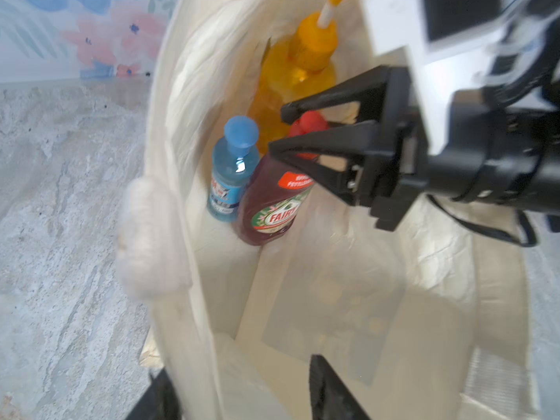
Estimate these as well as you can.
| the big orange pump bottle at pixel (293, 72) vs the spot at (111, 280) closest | the big orange pump bottle at pixel (293, 72) |
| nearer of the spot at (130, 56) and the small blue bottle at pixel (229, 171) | the small blue bottle at pixel (229, 171) |
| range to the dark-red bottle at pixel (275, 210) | 11 inches |
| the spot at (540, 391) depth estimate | 17 inches |
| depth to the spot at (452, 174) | 7 inches |
